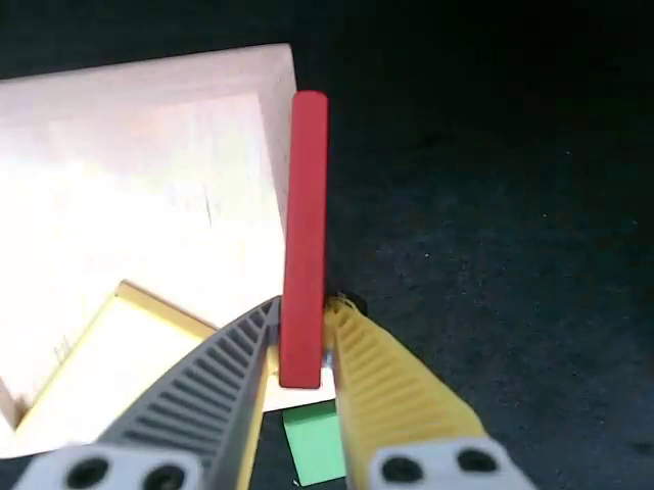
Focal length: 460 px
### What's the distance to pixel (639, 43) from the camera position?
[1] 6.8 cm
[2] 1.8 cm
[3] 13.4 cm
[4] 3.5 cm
3

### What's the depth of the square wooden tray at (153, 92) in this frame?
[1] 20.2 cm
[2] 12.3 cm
2

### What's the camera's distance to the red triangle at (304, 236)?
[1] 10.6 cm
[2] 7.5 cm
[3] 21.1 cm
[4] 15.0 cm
1

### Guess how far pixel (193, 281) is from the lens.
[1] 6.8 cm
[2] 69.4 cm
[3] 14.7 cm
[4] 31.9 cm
3

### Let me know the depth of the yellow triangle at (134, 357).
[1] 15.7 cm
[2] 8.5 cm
1

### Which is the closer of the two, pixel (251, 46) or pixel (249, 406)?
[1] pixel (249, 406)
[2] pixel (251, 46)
1

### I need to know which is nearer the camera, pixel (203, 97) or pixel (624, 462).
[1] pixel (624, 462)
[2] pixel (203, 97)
2

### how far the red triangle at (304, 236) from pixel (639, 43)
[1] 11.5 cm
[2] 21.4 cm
1

